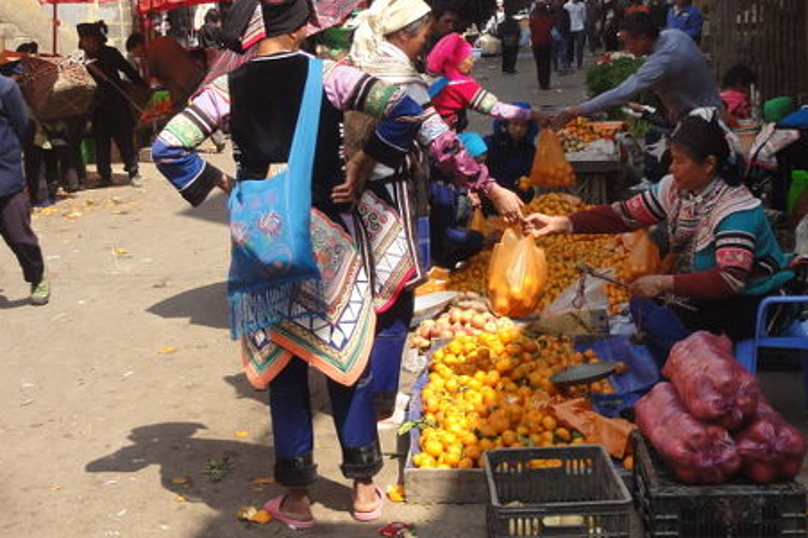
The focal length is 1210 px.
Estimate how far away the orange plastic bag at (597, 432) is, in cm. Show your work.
Edge pixels: (548, 406), (630, 451)
Actual size ~ 40.2 cm
Apparent size = sqrt((630 - 548)**2 + (451 - 406)**2) = 94 px
Distance = focal length * actual size / apparent size = 1210 * 40.2 / 94 = 517.5 cm
